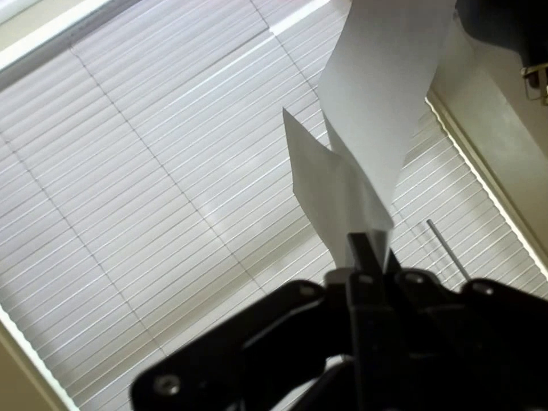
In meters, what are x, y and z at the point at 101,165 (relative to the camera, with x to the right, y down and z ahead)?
(-0.313, -0.072, 0.779)

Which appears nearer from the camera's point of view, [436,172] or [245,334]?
[245,334]

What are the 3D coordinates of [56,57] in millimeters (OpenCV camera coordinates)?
(-394, -270, 784)

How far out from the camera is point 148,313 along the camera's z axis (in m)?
0.771

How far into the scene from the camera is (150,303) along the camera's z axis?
2.533ft

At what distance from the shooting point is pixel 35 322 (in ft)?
2.493

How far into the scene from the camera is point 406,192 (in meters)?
0.817

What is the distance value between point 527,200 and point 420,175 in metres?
0.206

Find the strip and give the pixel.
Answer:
[387,86]

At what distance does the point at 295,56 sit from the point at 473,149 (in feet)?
1.310

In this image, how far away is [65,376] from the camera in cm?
75.9

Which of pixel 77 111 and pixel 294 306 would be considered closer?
pixel 294 306

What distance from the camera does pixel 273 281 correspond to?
2.588 feet

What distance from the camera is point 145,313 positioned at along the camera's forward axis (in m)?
0.771

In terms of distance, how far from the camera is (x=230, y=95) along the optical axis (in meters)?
0.802

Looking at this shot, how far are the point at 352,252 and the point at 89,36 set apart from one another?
80.6 cm

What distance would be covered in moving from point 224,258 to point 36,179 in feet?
1.186
